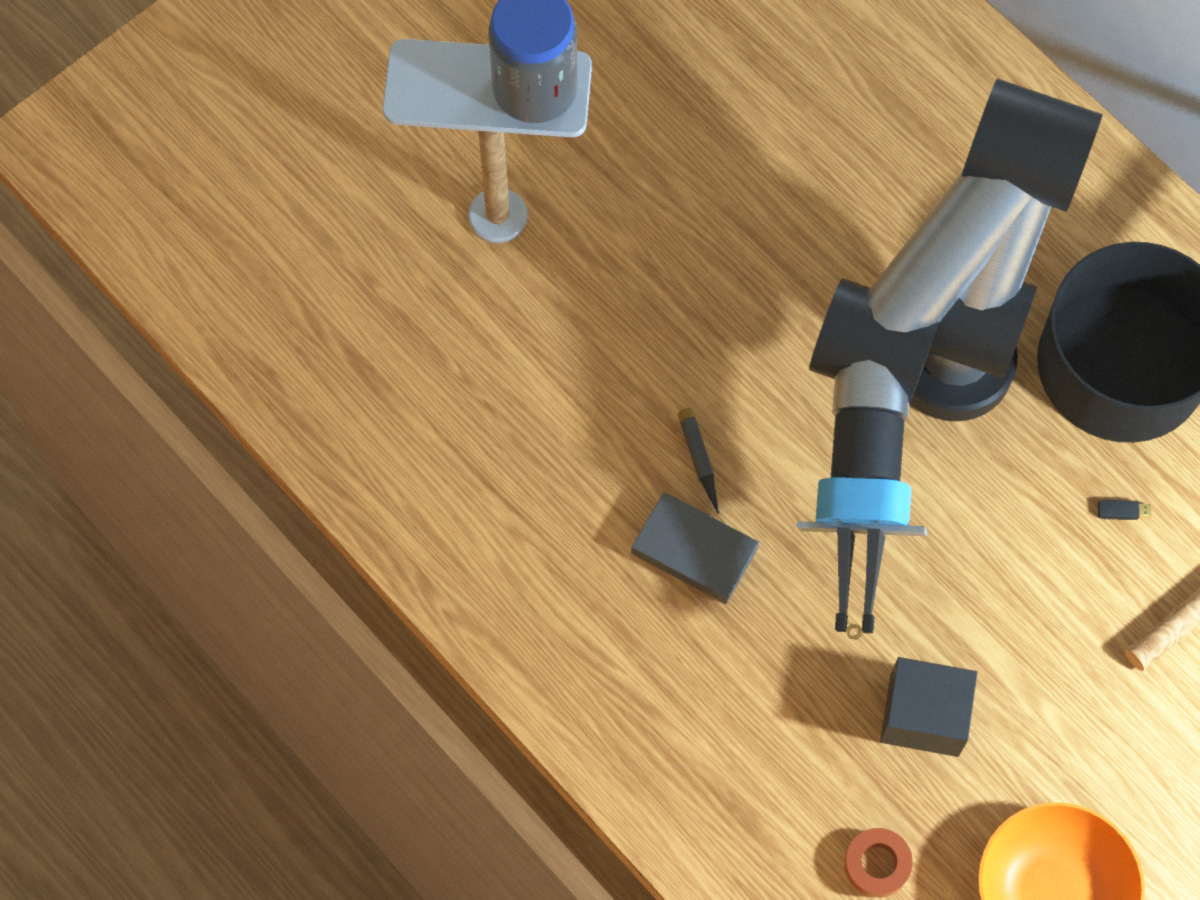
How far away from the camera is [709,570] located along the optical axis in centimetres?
230.1

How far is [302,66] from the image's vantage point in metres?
2.509

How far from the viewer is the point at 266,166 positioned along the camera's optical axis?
246.9 centimetres

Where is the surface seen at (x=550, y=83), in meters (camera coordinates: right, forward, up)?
(-0.042, 2.120, 0.313)

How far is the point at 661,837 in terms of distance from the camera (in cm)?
223.5

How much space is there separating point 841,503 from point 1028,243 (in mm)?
284

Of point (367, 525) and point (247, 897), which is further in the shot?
point (247, 897)

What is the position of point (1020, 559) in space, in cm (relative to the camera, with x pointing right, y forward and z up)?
(39.5, 232.8, -10.3)

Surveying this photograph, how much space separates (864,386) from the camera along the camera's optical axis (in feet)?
7.308

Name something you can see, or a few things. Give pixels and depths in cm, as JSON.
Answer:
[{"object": "marker", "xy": [698, 453], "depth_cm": 234.8}]

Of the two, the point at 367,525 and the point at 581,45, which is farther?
the point at 581,45

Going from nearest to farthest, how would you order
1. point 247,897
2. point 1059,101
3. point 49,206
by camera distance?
point 1059,101
point 49,206
point 247,897

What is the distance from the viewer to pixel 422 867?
2.776m

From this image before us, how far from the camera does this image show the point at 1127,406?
7.482 feet

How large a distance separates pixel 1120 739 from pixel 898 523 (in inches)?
11.65

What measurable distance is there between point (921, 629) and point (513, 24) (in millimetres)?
679

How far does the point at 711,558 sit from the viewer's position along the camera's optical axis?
7.564 feet

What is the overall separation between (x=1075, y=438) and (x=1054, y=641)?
0.204 metres
